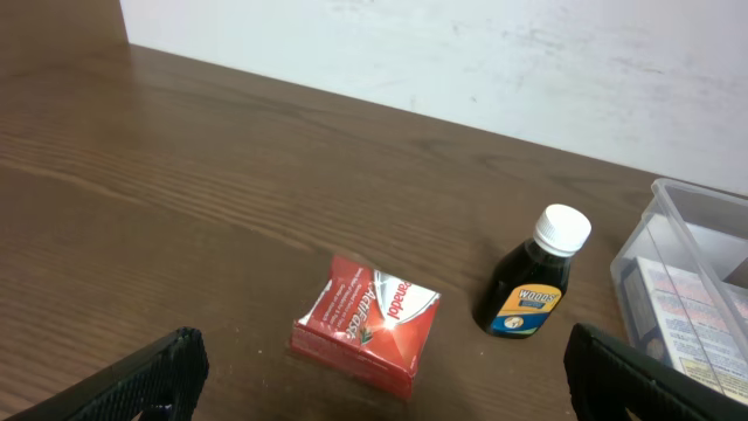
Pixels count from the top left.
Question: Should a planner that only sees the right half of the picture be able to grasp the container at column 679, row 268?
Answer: yes

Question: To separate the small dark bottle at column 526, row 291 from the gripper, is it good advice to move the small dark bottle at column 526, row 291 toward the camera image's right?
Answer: yes

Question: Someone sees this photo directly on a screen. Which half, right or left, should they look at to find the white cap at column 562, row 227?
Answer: right

